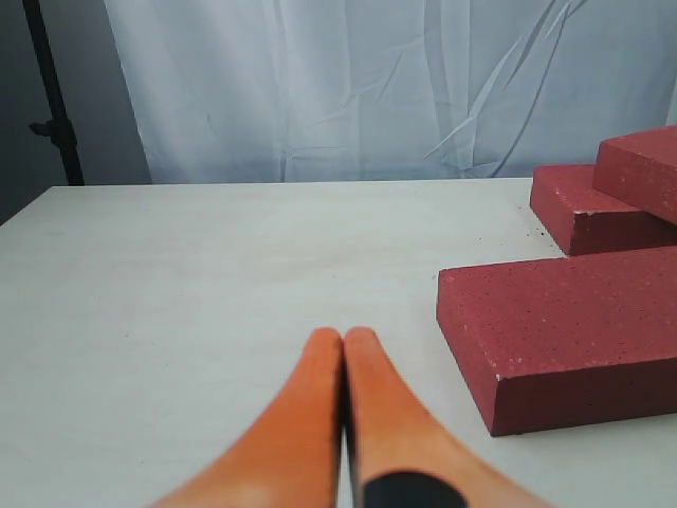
how far forward along the gripper's axis is the brick seen at (561,343) relative to the finger tips
Answer:
18.2 cm
Relative to the gripper, how far over to the left or right is the brick seen at (561,343)?
Answer:
13.8 cm to the right
